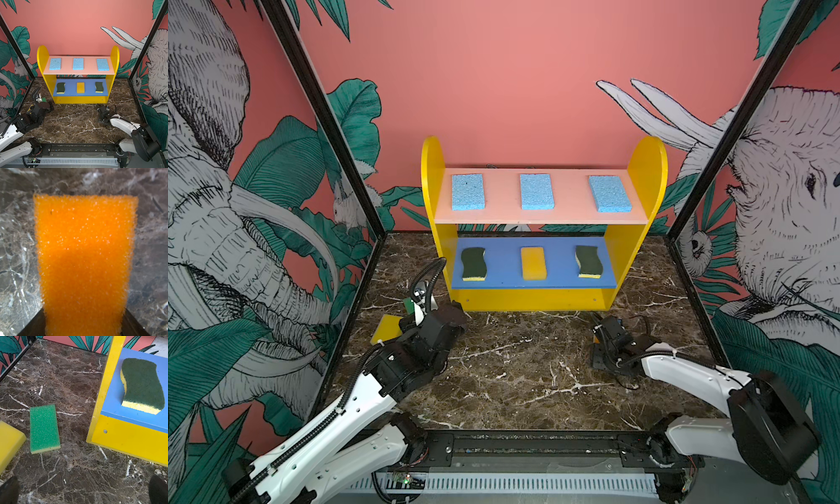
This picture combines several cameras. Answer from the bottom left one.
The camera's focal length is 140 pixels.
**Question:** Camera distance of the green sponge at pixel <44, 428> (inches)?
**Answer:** 14.0 inches

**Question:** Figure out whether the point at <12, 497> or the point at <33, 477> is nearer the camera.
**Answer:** the point at <12, 497>

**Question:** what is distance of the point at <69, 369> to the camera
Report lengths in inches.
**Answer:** 19.5 inches

